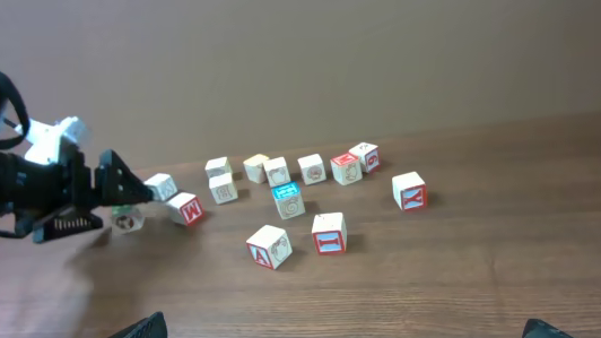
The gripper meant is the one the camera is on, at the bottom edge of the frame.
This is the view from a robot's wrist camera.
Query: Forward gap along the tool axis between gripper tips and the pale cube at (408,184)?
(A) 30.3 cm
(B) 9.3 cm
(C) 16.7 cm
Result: A
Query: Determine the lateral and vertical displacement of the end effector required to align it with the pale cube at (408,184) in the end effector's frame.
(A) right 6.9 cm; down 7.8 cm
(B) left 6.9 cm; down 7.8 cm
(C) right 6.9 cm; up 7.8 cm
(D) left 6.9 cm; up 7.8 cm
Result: A
